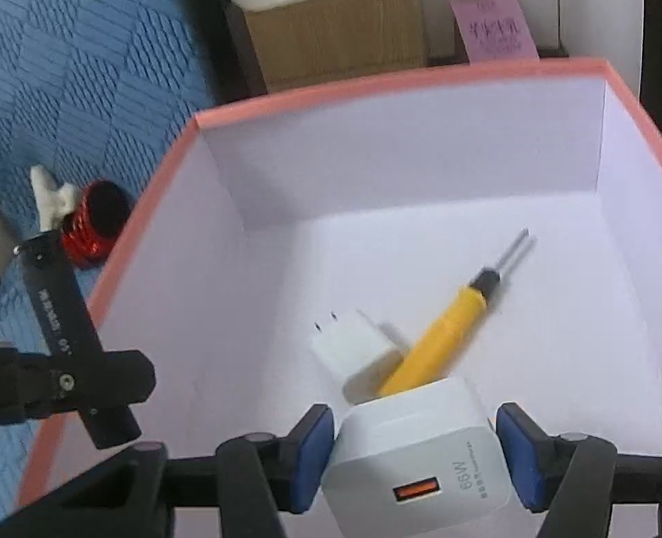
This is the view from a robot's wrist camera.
Where along the depth axis is point <574, 84>, counting from the camera, in centimetres? A rough figure will do. Leave out the unit. Answer: 30
Check: point <172, 358> nearer than 80 centimeters to camera? Answer: Yes
Estimate the camera's range to point <134, 255>. [centimetres] A rough figure will do. Leave out the unit. Answer: 29
Estimate depth: point <464, 233>. [centimetres] A rough figure will do. Leave out the unit. Answer: 37
So how far away from us is point <318, 366> in this picture, in centimetres? A rough figure will do. Leave out the unit. Answer: 33
Tell me the distance from the camera to point <184, 312>. [centimetres] A rough figure will do. Leave out the unit. Answer: 33
